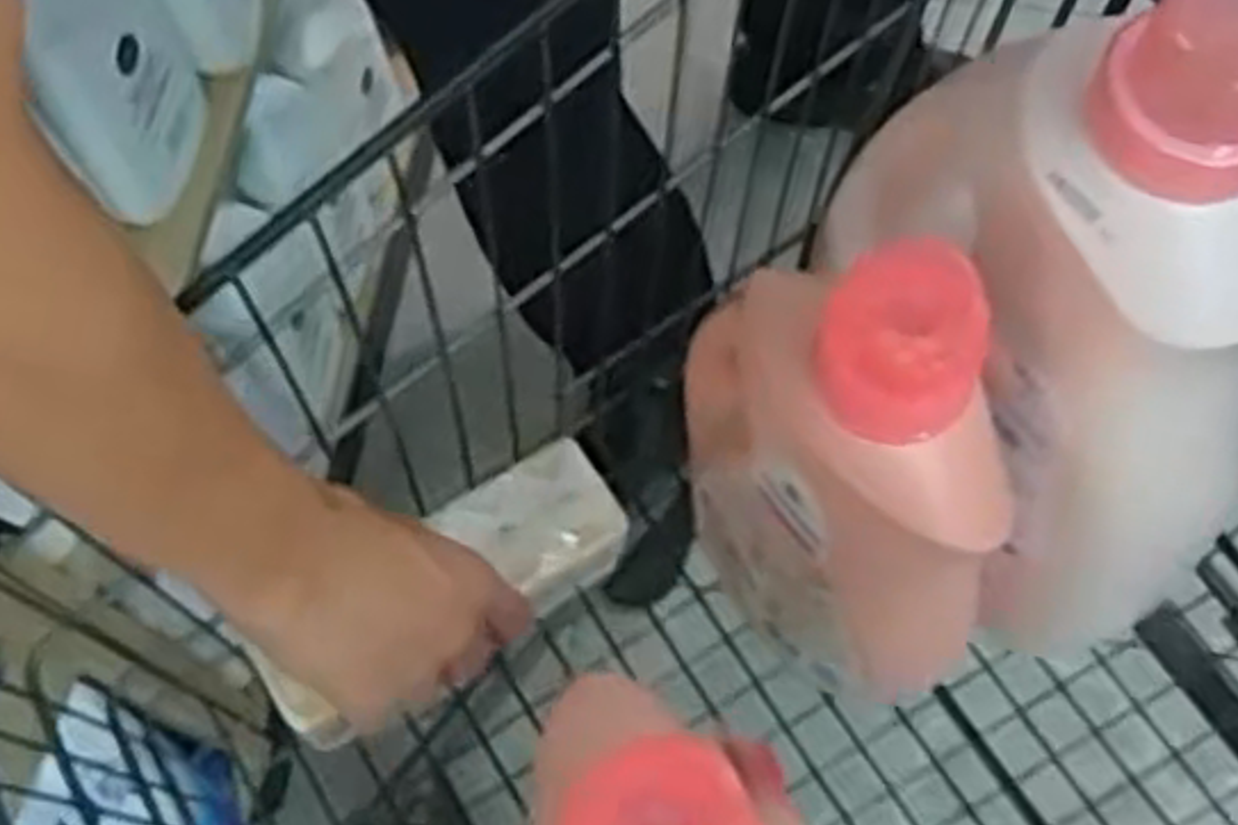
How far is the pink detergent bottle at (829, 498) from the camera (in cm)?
61.9
